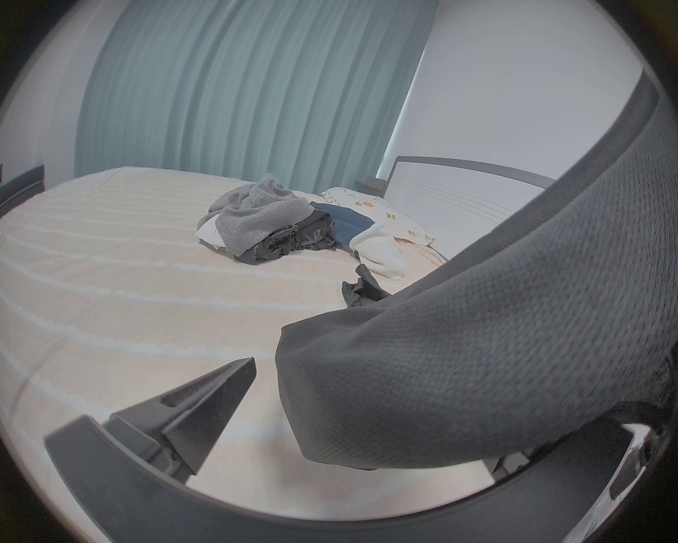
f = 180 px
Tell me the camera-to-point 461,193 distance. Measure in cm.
65.2
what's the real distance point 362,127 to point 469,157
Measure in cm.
104.1
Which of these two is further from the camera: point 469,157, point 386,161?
point 386,161
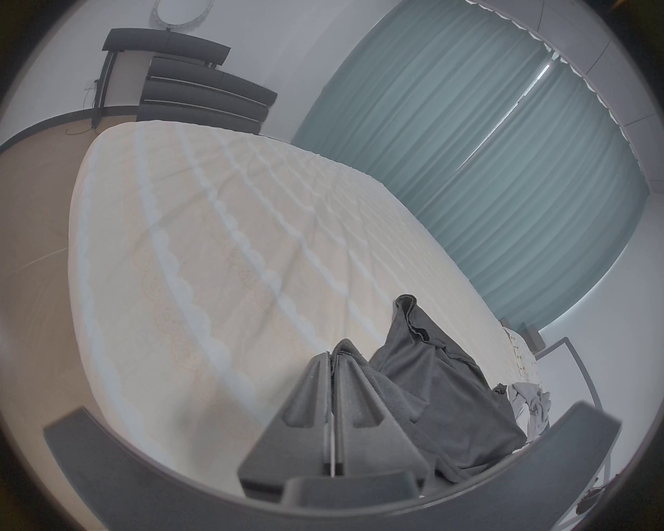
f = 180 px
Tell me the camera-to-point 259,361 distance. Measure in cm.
11.9
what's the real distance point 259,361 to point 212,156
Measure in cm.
30.8
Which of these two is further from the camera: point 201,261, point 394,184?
point 394,184
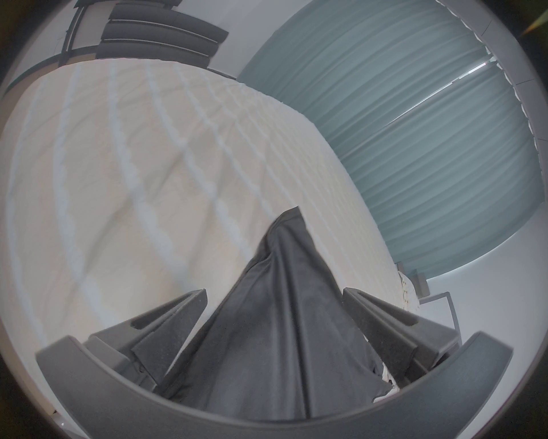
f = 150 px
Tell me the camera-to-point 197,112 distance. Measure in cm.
20.6
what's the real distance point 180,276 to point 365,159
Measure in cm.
151.2
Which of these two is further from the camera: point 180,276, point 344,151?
point 344,151
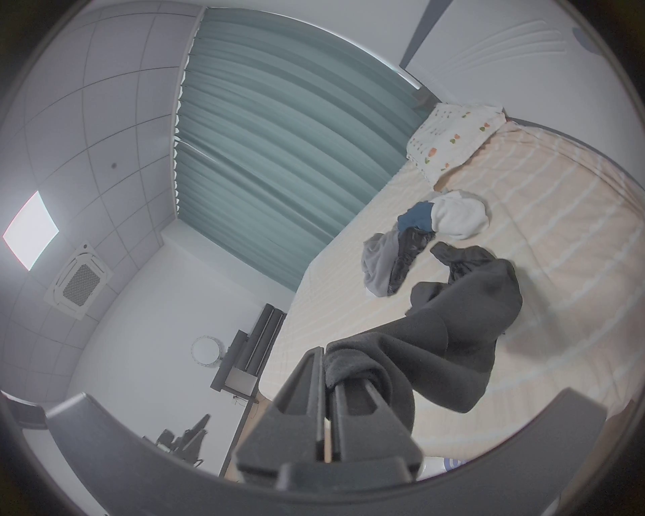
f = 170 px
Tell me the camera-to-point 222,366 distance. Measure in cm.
212.4
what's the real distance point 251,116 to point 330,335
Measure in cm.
196.8
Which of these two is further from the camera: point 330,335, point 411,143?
point 411,143
